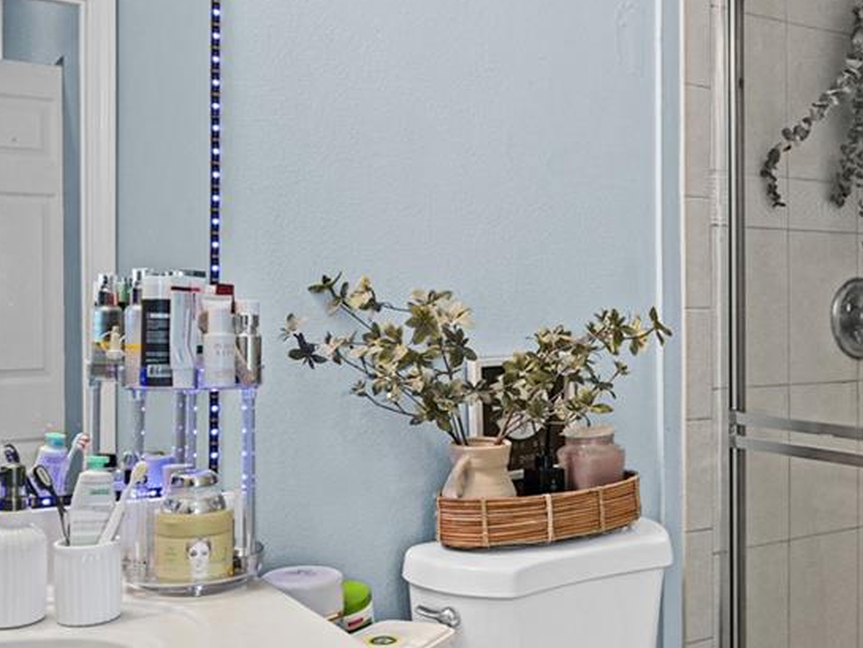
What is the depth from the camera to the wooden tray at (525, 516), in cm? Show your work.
Edges: (435, 527), (641, 502)
Actual size parallel to the image plane ≈ 34.9 cm
Size in the image = √((641 - 435)² + (527 - 502)²) = 208 px
Focal length ≈ 980 px
Distance = focal length × actual size / size in the image = 980 × 34.9 / 208 = 164.4 cm
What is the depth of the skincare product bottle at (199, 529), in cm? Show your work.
Edges: (193, 471), (193, 587)
Actual size parallel to the image plane ≈ 14.8 cm
Size in the image = 587 - 471 = 116 px
Distance = focal length × actual size / size in the image = 980 × 14.8 / 116 = 125.0 cm
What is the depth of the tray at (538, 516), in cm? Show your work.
Edges: (435, 527), (641, 503)
Actual size parallel to the image plane ≈ 34.9 cm
Size in the image = √((641 - 435)² + (527 - 503)²) = 207 px
Distance = focal length × actual size / size in the image = 980 × 34.9 / 207 = 165.2 cm
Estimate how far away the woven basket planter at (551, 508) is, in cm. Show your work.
Edges: (435, 526), (640, 503)
Actual size parallel to the image plane ≈ 34.8 cm
Size in the image = √((640 - 435)² + (526 - 503)²) = 206 px
Distance = focal length × actual size / size in the image = 980 × 34.8 / 206 = 165.6 cm
